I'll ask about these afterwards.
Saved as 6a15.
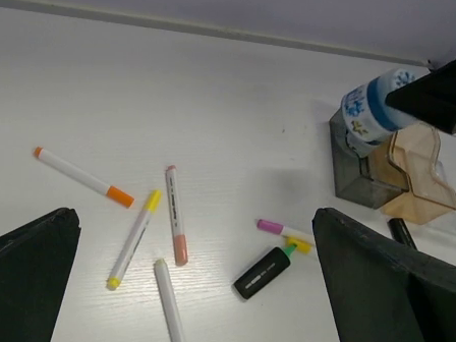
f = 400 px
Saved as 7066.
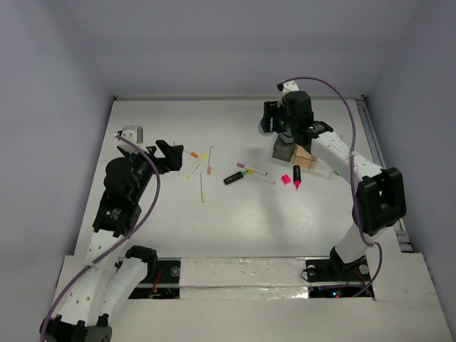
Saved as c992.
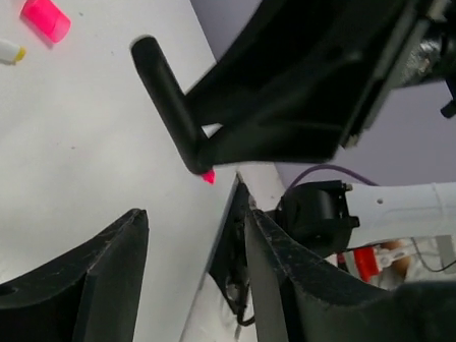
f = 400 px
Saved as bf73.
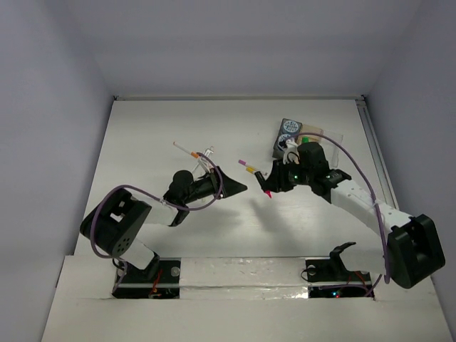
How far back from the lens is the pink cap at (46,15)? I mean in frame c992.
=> 284 mm
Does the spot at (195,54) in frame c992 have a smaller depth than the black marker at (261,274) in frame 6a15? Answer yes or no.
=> No
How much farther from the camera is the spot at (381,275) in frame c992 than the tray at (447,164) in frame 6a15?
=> 887 mm
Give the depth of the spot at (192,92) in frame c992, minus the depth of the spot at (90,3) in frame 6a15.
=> -410 mm
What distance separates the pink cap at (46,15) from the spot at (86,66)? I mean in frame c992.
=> 56 mm
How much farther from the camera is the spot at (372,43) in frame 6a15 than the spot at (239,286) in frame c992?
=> 362 mm
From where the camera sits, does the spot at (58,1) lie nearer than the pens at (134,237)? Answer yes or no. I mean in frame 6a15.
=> No
